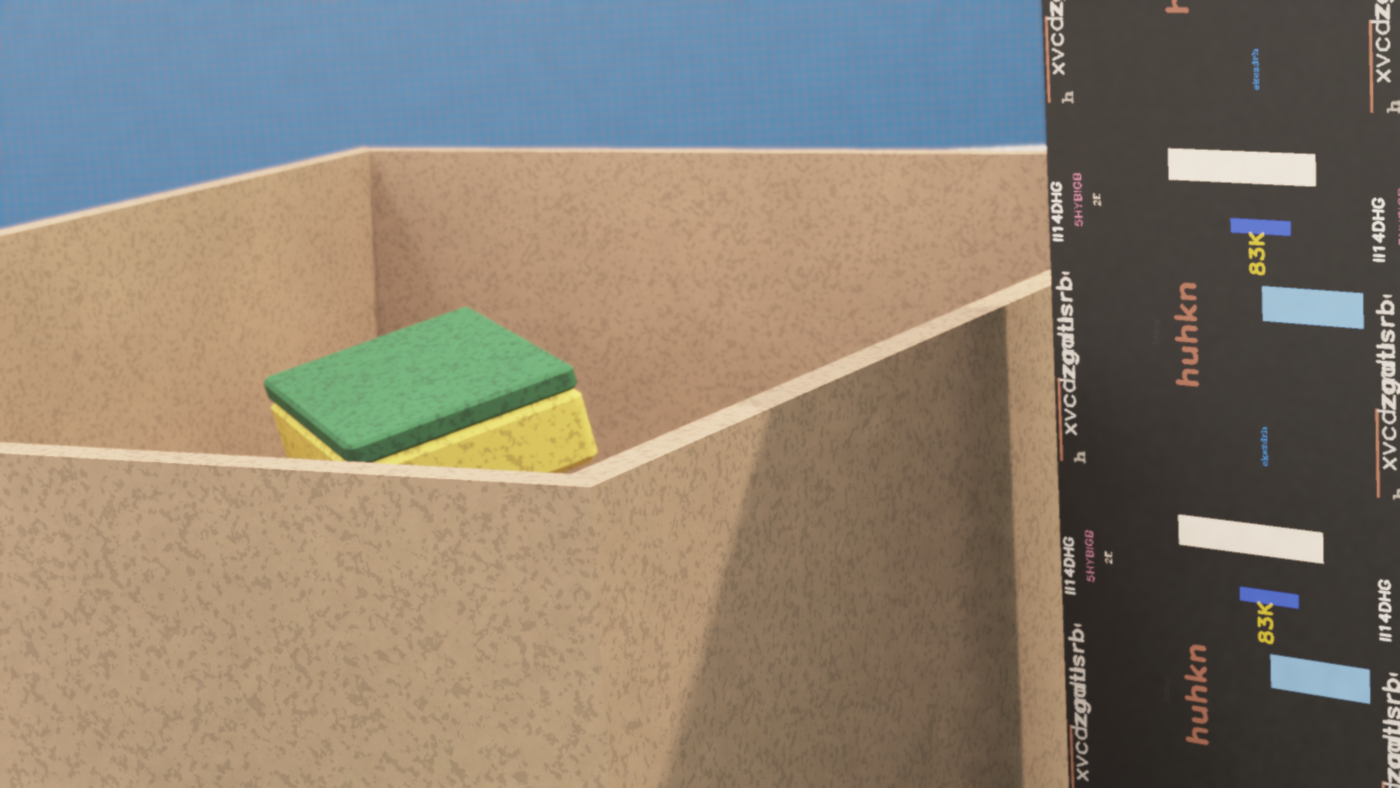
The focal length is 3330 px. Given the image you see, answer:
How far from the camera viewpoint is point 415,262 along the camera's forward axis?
0.973m

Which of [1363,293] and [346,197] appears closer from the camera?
[1363,293]

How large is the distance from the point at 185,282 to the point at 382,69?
10.338 feet

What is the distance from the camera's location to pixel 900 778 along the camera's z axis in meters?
0.604

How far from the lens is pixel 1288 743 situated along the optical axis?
57.9cm

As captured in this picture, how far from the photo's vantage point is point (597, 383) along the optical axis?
0.952 m

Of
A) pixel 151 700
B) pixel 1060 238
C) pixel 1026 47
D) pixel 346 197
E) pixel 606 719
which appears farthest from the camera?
pixel 1026 47

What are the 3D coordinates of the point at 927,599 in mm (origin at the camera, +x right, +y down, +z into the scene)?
(42, 38, 612)

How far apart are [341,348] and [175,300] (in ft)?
0.268

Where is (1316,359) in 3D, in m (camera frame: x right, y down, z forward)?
(0.104, -0.006, 0.561)

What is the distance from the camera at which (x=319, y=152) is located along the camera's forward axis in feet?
13.251

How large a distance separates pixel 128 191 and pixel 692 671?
11.847ft

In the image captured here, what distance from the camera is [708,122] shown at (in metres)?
4.007

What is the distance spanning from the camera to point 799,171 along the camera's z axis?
2.985 feet

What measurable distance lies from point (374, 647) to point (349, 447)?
267 millimetres

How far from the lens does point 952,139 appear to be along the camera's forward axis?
399.6 cm

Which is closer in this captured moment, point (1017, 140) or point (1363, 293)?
point (1363, 293)

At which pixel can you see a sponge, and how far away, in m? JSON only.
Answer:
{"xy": [436, 401], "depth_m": 0.801}
